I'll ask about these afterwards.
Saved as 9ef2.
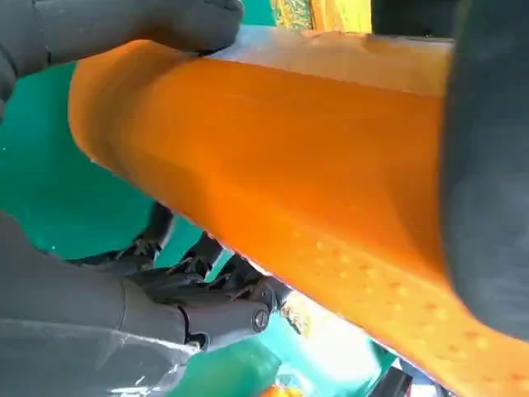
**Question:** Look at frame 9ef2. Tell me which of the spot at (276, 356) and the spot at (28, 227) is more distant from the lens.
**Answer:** The spot at (276, 356)

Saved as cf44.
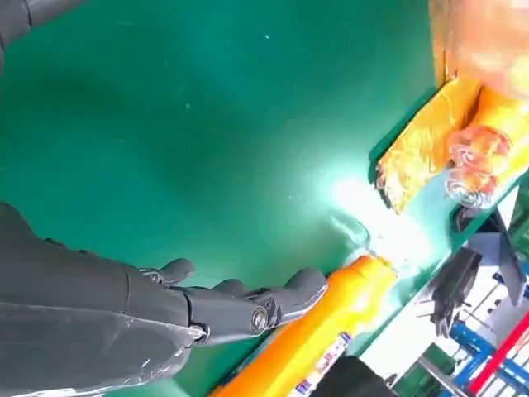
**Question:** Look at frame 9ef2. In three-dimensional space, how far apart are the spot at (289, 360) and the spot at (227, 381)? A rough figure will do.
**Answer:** 10 cm

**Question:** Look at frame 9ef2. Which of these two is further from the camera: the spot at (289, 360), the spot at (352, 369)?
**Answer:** The spot at (352, 369)

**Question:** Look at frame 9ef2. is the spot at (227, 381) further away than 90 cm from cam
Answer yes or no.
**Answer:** No

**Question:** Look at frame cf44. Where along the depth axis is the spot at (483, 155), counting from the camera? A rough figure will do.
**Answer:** 43 cm

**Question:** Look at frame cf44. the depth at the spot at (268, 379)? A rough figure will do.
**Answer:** 37 cm

